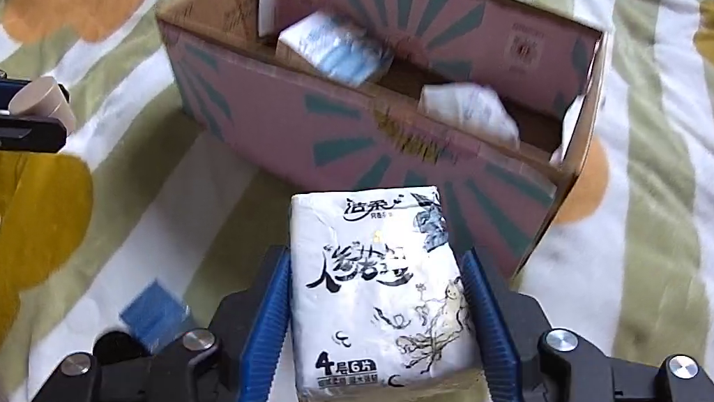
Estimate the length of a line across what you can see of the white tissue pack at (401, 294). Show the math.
Real span ≈ 4.4 cm
Edges: (291, 303), (463, 290)
Span in the image = √((463 − 291)² + (303 − 290)²) = 172 px
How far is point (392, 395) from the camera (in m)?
0.09
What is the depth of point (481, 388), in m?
0.21
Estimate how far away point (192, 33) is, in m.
0.27
